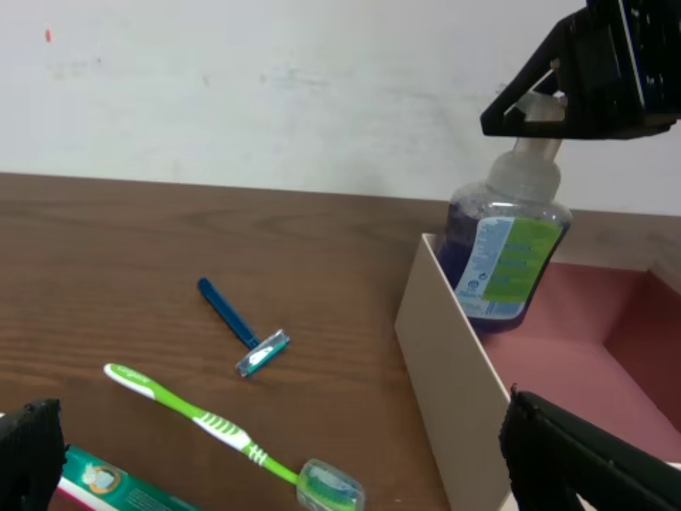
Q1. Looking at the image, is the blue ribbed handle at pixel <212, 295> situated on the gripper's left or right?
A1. That's left.

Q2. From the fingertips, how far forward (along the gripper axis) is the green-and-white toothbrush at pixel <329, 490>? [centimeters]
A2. Approximately 9.1cm.

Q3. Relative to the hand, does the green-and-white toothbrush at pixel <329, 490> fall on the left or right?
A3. The green-and-white toothbrush at pixel <329, 490>? right.

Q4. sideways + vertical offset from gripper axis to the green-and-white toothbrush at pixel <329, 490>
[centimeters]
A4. Move 2.9cm right and 14.3cm down.

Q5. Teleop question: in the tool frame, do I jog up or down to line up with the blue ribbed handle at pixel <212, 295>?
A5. Shift down.

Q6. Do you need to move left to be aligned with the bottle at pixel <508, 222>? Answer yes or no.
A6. No

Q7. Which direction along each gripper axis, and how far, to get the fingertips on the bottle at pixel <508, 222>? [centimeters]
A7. You'd move 14.9cm right, 3.6cm down and 20.1cm forward.

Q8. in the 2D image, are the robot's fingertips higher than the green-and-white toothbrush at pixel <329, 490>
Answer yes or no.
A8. Yes.

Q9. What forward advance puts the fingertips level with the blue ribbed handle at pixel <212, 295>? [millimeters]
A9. It's 265mm.

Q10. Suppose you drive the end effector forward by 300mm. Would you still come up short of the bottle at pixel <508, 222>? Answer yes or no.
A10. No

